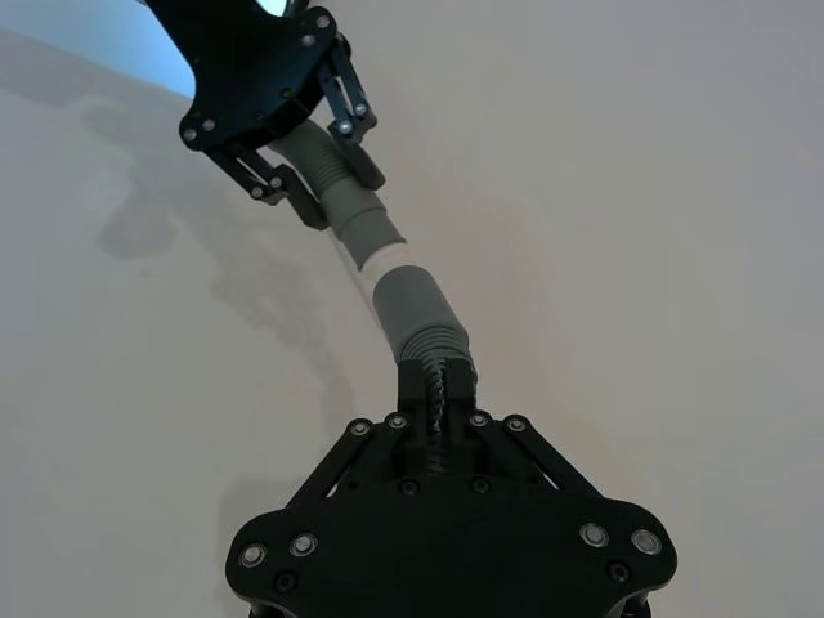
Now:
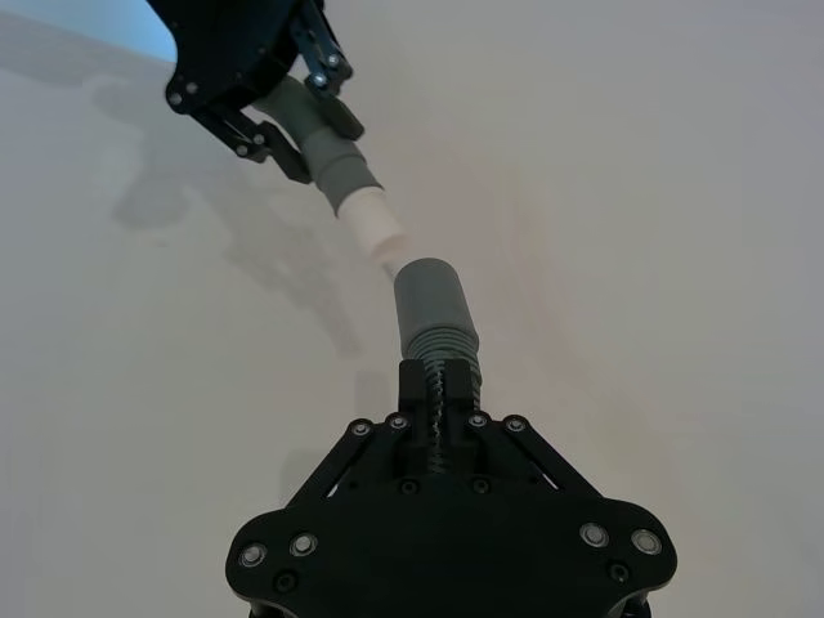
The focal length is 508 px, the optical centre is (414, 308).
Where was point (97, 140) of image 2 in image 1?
[87, 164]
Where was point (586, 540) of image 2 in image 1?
on the gripper
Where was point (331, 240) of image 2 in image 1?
[322, 282]
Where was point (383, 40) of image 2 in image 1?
[386, 89]
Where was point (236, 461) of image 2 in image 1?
[212, 517]
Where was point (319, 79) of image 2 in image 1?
[345, 126]
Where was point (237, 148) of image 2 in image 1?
[252, 190]
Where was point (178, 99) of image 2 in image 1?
[192, 135]
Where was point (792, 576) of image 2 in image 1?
out of view
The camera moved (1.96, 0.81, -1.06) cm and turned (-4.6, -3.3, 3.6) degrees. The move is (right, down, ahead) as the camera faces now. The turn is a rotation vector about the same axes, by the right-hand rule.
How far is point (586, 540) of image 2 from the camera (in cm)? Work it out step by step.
In image 1: it moves with the camera, so can't triangulate
Estimated depth ≈ 10.3 cm
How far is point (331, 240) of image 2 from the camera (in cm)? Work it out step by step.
In image 1: (322, 282)
Lens distortion: small
Without the rotation = (322, 282) rotated by (4.6, 3.3, -3.6) degrees = (349, 246)
Parallax in x = 349 - 331 = 18 px
Pixels from centre = 349 - 414 = -65 px
Depth = (focal length × move right - pixels from centre × move ahead) / parallax = (508 × 1.96 - (-65) × (-1.06)) / 18 = (995.68 - 68.9) / 18 = 926.78 / 18 = 51.5 cm
